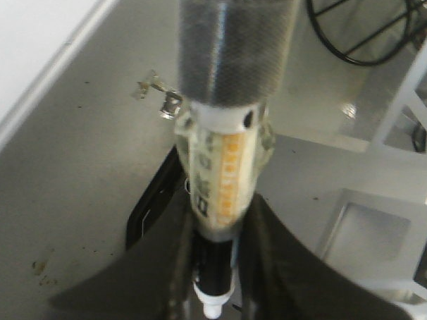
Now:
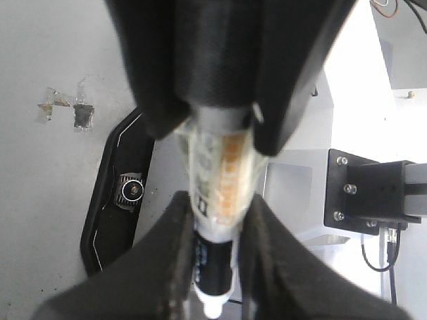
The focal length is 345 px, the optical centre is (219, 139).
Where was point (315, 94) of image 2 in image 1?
[421, 151]
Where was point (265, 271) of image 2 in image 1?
on the gripper
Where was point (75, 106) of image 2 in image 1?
[167, 92]
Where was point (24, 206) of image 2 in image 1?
[96, 166]
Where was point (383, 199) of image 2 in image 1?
out of view
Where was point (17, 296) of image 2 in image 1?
[61, 243]
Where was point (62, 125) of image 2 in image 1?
[150, 106]
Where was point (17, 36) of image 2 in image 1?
[141, 17]
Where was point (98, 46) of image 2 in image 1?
hidden
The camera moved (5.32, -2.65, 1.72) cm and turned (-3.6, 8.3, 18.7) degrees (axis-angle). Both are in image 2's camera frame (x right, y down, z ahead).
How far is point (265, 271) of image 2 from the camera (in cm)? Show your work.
Same point in image 1: it moves with the camera, so can't triangulate
Depth by eye ≈ 7.7 cm
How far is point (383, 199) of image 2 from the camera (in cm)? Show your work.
Same point in image 1: out of view, so can't triangulate
Depth by eye ≈ 28.0 cm
